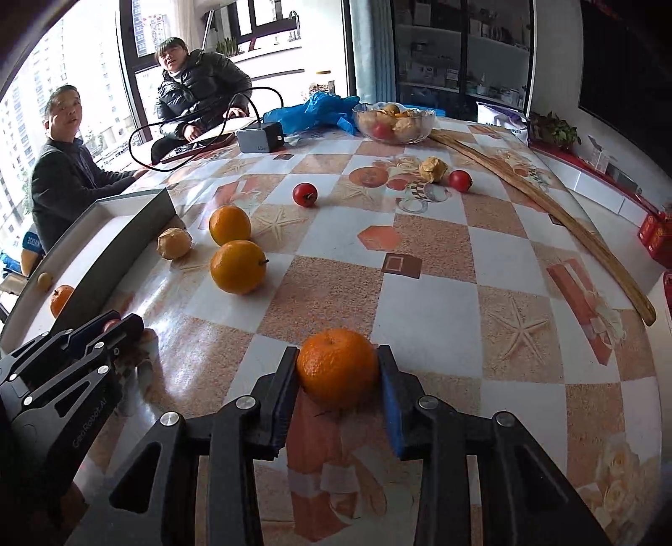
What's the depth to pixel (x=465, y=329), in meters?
Pixel (x=465, y=329) sits about 0.135 meters away.
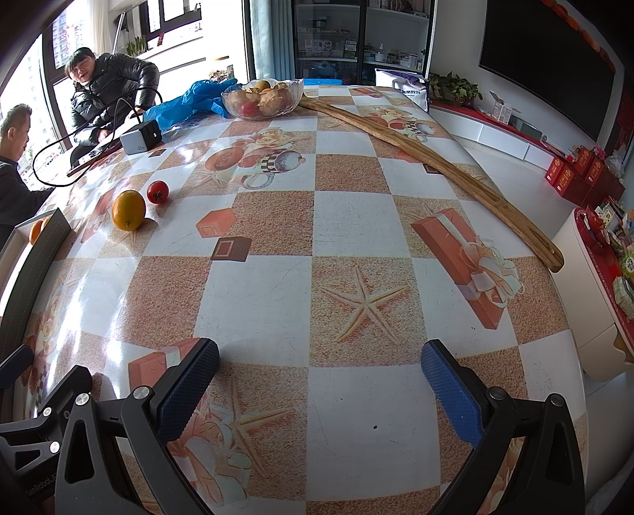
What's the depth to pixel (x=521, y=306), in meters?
Pixel (x=521, y=306) sits about 0.123 meters away.
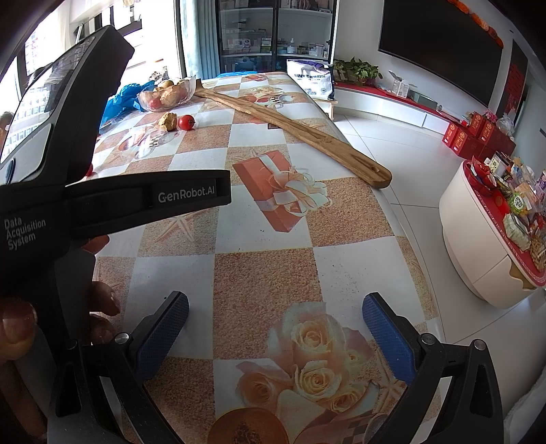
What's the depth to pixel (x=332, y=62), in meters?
Pixel (x=332, y=62) sits about 1.257 meters away.
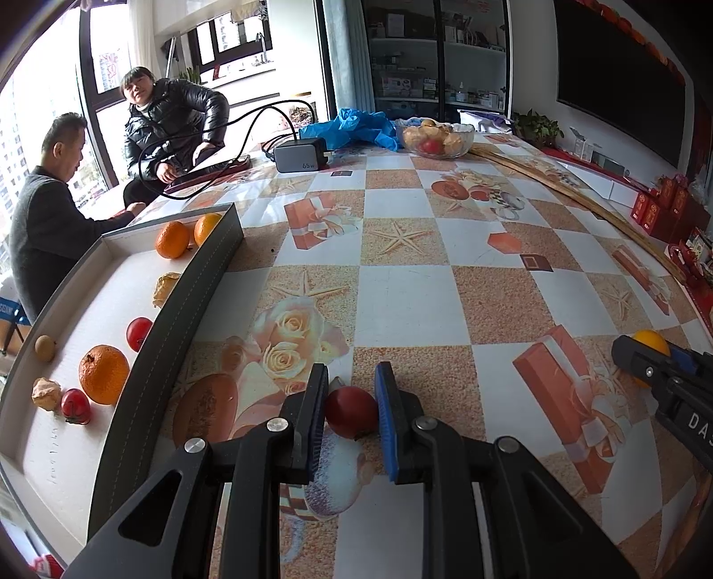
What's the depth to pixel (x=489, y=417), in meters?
Pixel (x=489, y=417) sits about 0.108 meters away.
